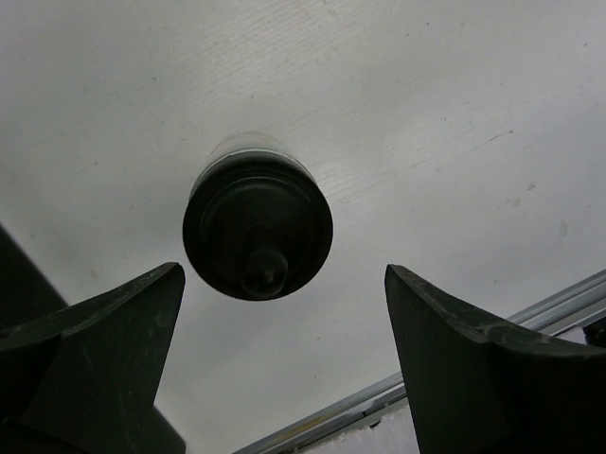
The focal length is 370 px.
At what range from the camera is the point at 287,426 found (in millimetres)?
329

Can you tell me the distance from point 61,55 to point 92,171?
0.225 ft

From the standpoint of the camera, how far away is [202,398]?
12.08 inches

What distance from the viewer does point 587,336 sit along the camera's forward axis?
0.34m

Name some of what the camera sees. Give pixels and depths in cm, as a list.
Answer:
- metal rail (381, 392): 33.1 cm

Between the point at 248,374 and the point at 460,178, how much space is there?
0.23 m

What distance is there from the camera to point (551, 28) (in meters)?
0.24

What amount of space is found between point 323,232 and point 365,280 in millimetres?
142

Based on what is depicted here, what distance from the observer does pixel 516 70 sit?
25.1cm

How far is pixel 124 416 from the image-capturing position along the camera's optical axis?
0.335ft

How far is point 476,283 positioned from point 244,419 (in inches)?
8.97

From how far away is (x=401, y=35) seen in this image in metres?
0.23

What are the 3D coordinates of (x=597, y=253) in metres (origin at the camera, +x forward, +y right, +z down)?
(0.310, 0.255, 0.020)

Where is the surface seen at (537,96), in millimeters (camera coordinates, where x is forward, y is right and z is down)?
(258, 170, -95)

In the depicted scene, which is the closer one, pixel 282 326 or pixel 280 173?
pixel 280 173

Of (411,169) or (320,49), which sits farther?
(411,169)

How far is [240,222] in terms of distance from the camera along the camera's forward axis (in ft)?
0.49
